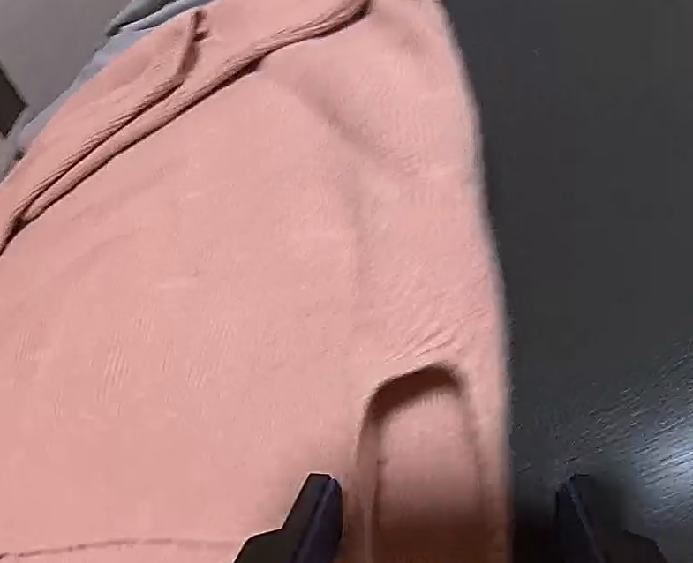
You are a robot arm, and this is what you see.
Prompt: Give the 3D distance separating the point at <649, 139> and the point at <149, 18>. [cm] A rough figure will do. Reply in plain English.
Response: The distance from the point at <649, 139> to the point at <149, 18> is 95 centimeters.

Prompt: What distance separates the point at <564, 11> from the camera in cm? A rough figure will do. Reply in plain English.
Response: Looking through the camera, the point at <564, 11> is about 23 centimeters away.

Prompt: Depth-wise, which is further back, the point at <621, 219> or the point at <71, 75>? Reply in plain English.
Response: Ranking the point at <621, 219> and the point at <71, 75> by depth, the farther comes out as the point at <71, 75>.

